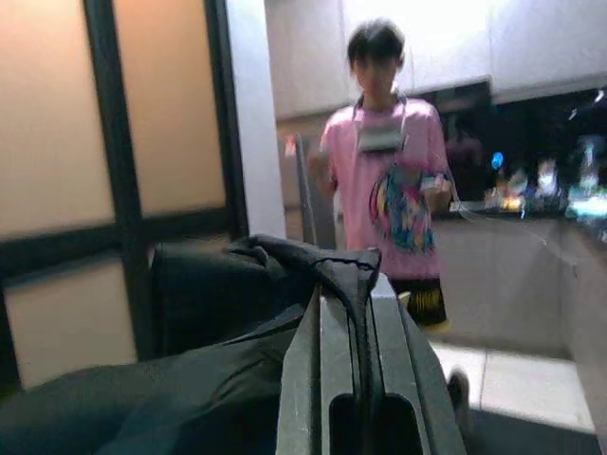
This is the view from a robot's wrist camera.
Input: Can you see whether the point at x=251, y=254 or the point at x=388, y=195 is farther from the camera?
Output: The point at x=388, y=195
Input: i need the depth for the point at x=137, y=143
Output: Roughly 36.5 inches
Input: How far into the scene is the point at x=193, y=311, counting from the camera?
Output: Roughly 5.0 inches
